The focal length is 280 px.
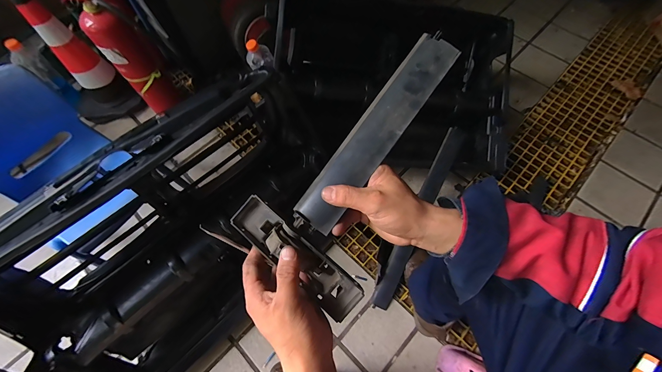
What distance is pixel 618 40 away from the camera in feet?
4.401

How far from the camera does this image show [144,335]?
77.9cm

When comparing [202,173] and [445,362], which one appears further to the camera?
[202,173]

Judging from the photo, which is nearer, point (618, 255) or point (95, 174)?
point (618, 255)

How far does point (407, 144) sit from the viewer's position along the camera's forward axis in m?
1.068

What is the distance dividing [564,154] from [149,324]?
152.4 centimetres

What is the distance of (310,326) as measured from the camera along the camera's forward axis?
0.287 metres

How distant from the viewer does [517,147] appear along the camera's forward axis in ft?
3.670

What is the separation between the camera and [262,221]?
359mm

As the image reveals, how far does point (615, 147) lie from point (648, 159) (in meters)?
0.121

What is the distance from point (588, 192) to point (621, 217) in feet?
0.395

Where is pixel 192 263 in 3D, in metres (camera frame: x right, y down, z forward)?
(-0.341, 0.191, 0.696)

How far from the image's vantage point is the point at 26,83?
2.142ft

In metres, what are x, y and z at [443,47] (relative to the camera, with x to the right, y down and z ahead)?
(0.140, -0.172, 0.351)

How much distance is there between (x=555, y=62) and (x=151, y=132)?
65.57 inches

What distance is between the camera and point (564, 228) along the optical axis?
0.317 metres

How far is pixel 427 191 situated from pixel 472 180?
26.0 cm

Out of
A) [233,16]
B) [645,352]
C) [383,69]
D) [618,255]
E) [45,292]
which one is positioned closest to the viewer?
[645,352]

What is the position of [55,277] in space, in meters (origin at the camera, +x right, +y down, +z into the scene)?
(-0.912, 0.304, 0.934)

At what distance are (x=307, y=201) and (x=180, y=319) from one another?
2.307ft

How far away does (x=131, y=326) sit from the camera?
2.116 feet

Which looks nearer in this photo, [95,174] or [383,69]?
[95,174]

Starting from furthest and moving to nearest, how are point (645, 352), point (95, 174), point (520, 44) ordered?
point (520, 44), point (95, 174), point (645, 352)
